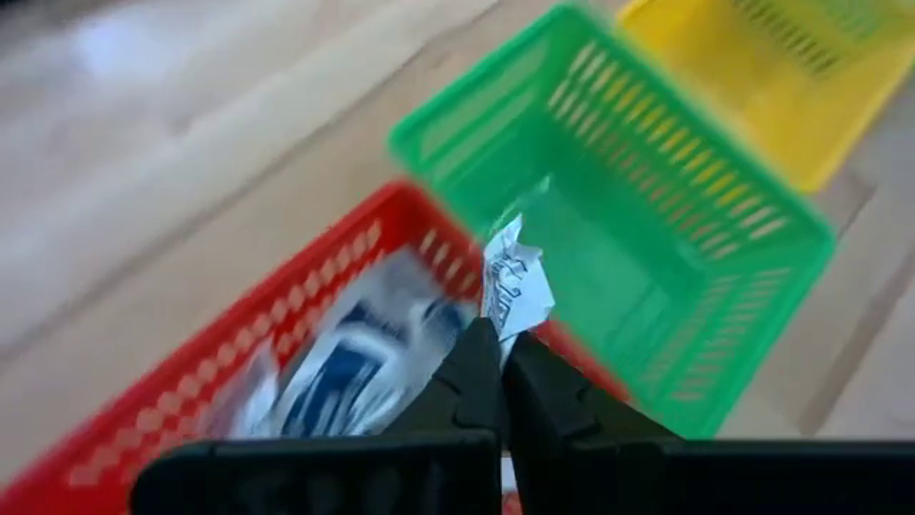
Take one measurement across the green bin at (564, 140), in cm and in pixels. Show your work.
Physical size ≈ 15.1 cm
Edge pixels: (480, 62), (767, 349)
Size in pixels = √((767 - 480)² + (349 - 62)²) = 406 px
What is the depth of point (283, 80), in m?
0.229
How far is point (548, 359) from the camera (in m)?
0.084
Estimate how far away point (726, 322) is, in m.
0.190
